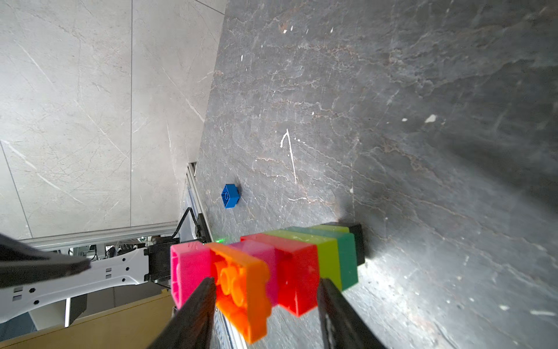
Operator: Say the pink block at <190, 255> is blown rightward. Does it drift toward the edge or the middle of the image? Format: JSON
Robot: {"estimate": "the middle"}
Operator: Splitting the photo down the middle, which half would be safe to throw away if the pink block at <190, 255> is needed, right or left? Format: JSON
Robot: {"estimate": "right"}
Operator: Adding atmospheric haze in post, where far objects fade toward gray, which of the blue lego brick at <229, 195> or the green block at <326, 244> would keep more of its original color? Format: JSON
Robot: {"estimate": "the green block"}
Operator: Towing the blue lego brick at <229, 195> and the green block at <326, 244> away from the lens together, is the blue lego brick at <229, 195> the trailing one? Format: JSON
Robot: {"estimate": "no"}
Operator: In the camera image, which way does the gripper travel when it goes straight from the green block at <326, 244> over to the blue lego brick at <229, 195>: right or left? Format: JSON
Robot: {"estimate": "left"}
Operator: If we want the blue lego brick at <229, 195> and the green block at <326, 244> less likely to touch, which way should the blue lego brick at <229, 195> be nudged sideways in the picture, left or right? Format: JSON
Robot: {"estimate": "left"}
